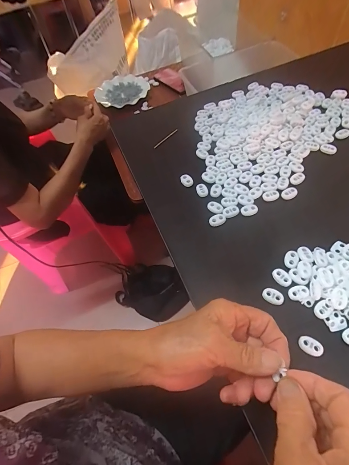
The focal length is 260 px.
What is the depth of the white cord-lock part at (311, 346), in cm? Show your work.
Endpoints: (298, 339), (323, 353)
True span ≈ 2.9 cm
Span in pixels = √((323 - 298)² + (353 - 339)²) = 29 px
Depth = focal length · true span / span in pixels = 260 · 2.9 / 29 = 26.0 cm
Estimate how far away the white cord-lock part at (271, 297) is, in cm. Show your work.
Endpoints: (262, 291), (283, 302)
True span ≈ 2.6 cm
Span in pixels = √((283 - 262)² + (302 - 291)²) = 24 px
Depth = focal length · true span / span in pixels = 260 · 2.6 / 24 = 28.2 cm
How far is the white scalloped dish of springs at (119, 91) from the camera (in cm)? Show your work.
Endpoints: (95, 99), (150, 84)
True span ≈ 19.8 cm
Span in pixels = √((150 - 95)² + (99 - 84)²) = 57 px
Depth = focal length · true span / span in pixels = 260 · 19.8 / 57 = 90.3 cm
